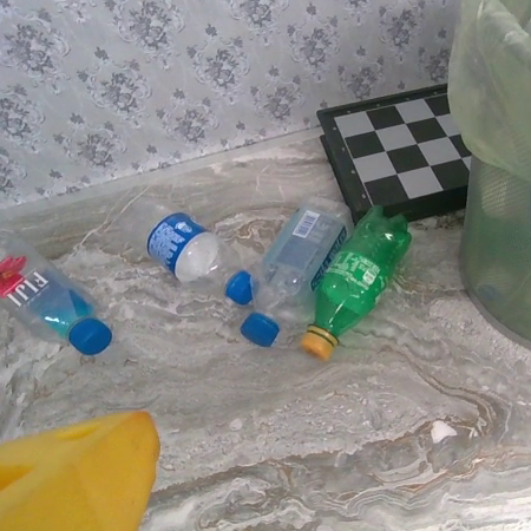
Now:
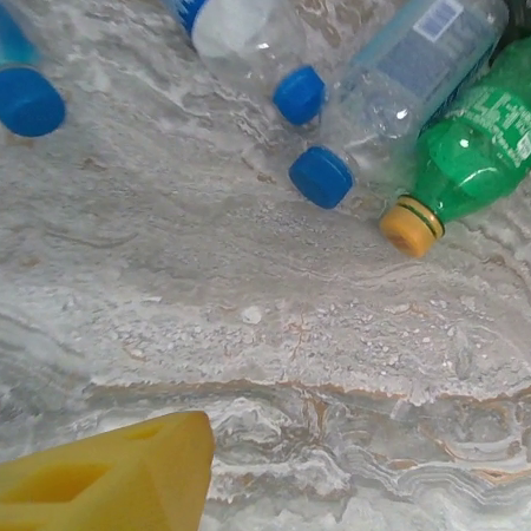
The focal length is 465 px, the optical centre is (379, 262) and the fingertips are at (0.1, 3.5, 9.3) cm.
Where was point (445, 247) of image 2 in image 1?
[350, 350]
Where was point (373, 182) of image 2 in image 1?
[298, 324]
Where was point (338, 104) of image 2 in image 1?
[267, 285]
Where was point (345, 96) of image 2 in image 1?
[270, 279]
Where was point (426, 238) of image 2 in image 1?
[326, 347]
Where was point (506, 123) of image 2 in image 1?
[353, 268]
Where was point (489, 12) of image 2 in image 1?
[335, 211]
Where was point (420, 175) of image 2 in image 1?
[317, 311]
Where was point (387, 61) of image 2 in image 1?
[281, 256]
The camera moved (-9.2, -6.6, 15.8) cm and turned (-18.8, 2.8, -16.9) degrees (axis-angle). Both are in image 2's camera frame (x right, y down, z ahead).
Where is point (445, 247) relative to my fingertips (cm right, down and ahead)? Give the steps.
In image 1: (350, 350)
Lens distortion: small
Corrected for the turn = (350, 350) rotated by (18.8, -2.8, 16.9) degrees = (326, 183)
Shift in x = 326 − 445 = -119 px
Pixels from centre = 326 − 379 = -53 px
Depth = (focal length × move right − pixels from centre × move ahead) ÷ shift = (465 × (-9.2) − (-53) × 15.8) ÷ (-119) = (-4278 − (-837.4)) ÷ (-119) = -3440.6 ÷ (-119) = 28.9 cm
Right of the camera = (x − centre x) × depth ÷ focal length = (445 − 379) × 28.9 ÷ 465 = 4.1 cm
Down from the camera = (y − centre y) × depth ÷ focal length = (247 − 262) × 28.9 ÷ 465 = -0.9 cm
From the fingertips = (right, down, depth) − fingertips = (4.1, -0.9, 28.9) − (0.1, 3.5, 9.3) = (4.0, -4.4, 19.6) cm
Between the fingers? no
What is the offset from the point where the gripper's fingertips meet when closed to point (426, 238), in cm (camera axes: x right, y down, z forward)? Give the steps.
In image 1: (326, 347)
Lens distortion: small
Corrected for the turn = (326, 347) rotated by (18.8, -2.8, 16.9) degrees = (303, 173)
Shift in x = 303 − 426 = -123 px
Pixels from centre = 303 − 379 = -76 px
Depth = (focal length × move right − pixels from centre × move ahead) ÷ shift = (465 × (-9.2) − (-76) × 15.8) ÷ (-123) = (-4278 − (-1200.8)) ÷ (-123) = -3077.2 ÷ (-123) = 25.0 cm
Right of the camera = (x − centre x) × depth ÷ focal length = (426 − 379) × 25.0 ÷ 465 = 2.5 cm
Down from the camera = (y − centre y) × depth ÷ focal length = (238 − 262) × 25.0 ÷ 465 = -1.3 cm
From the fingertips = (right, down, depth) − fingertips = (2.5, -1.3, 25.0) − (0.1, 3.5, 9.3) = (2.4, -4.8, 15.7) cm
Between the fingers? no
